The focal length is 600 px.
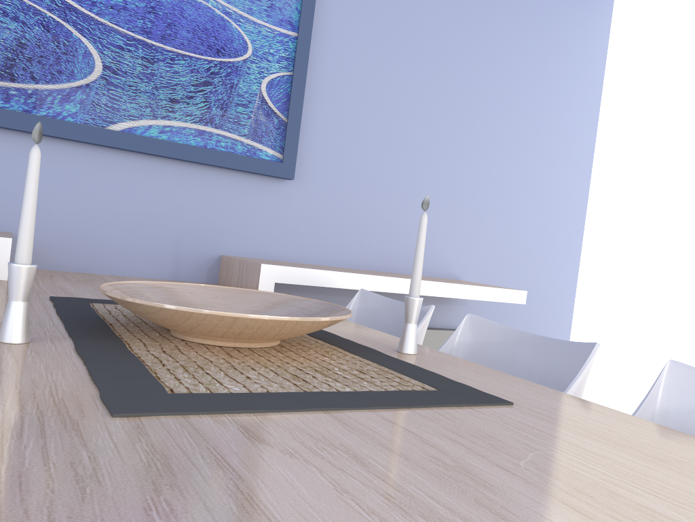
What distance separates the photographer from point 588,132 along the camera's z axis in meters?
3.53

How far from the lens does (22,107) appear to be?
205 centimetres

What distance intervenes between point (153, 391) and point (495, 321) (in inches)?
108

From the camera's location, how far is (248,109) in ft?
8.01

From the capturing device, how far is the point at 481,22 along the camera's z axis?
3.08m

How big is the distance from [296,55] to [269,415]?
6.85ft

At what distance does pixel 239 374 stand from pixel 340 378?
0.53 ft

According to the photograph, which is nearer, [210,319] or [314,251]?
[210,319]

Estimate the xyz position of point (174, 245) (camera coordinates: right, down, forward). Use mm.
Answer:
(-692, -61, 2410)

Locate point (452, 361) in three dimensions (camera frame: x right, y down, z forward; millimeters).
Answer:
(223, 213, 1280)

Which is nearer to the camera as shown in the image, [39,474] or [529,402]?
[39,474]

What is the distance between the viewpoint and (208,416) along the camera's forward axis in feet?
2.24

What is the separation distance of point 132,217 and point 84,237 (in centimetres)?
19

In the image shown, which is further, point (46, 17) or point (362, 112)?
point (362, 112)

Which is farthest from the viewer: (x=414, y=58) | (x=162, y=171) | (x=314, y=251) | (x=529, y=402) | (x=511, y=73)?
(x=511, y=73)

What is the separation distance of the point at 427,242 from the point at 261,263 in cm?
113

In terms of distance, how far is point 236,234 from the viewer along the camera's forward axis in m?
2.53

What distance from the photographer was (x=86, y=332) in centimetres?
108

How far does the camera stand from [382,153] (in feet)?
9.35

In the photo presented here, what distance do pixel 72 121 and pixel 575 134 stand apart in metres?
2.67

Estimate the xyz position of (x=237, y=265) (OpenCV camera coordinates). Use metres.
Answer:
(-0.42, 0.02, 2.32)

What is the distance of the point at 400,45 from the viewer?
285cm

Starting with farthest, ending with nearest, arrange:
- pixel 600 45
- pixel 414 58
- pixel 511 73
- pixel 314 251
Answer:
pixel 600 45 > pixel 511 73 > pixel 414 58 > pixel 314 251
